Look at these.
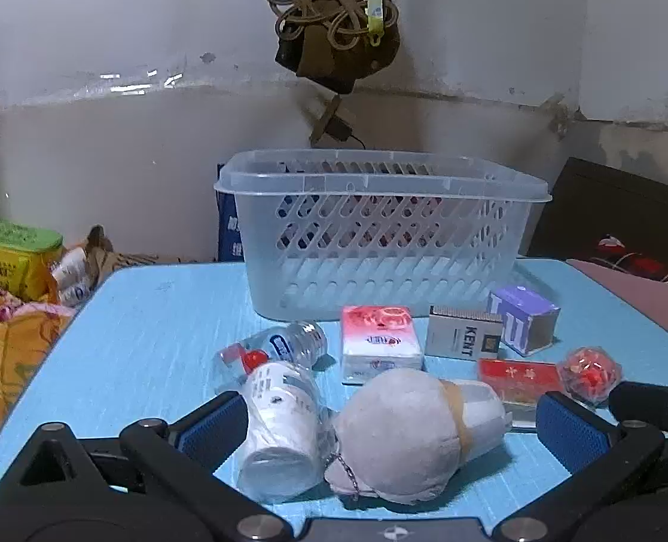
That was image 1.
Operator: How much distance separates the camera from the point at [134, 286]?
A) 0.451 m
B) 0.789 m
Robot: A
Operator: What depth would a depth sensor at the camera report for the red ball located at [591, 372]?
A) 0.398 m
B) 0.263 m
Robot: B
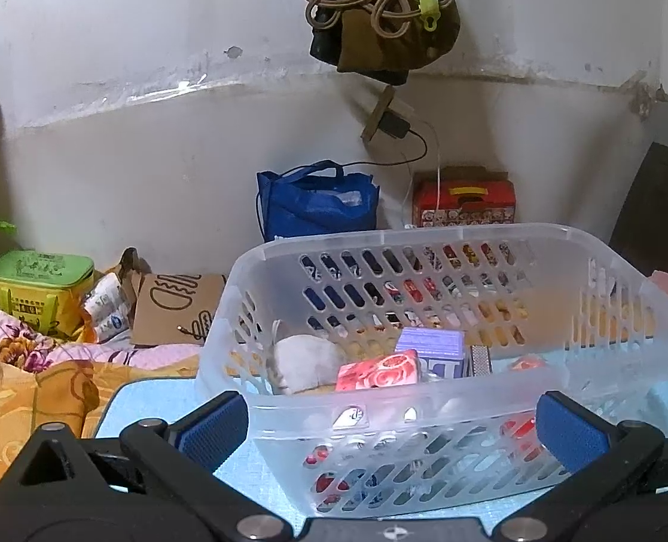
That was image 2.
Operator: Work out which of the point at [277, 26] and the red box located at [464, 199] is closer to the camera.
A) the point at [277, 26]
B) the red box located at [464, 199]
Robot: A
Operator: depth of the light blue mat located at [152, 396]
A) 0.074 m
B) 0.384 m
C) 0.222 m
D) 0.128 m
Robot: B
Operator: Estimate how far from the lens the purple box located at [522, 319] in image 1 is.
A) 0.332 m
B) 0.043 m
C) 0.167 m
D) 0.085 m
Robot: A
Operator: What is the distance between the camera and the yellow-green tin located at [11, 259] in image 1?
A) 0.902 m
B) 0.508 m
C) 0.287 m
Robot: A
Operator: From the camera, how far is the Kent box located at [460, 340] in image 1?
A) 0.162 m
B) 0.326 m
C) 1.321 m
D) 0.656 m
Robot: B
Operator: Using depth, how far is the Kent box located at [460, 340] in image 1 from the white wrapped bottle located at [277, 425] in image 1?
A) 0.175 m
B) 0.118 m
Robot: A
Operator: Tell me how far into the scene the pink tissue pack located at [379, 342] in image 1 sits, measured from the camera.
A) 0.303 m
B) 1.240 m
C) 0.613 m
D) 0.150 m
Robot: A
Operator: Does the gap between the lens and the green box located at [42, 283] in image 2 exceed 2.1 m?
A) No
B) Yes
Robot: A
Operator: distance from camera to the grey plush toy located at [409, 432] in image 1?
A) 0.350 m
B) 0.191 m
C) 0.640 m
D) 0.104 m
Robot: B
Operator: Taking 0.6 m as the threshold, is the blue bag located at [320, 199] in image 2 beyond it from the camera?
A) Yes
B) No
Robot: A
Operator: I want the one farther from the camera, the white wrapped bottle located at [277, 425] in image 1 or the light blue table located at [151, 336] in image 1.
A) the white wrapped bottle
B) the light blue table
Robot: B
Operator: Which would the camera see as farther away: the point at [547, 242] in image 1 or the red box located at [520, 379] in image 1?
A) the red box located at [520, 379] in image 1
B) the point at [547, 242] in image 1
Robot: B
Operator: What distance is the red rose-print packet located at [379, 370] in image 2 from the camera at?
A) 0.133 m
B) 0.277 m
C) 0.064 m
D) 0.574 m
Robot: B
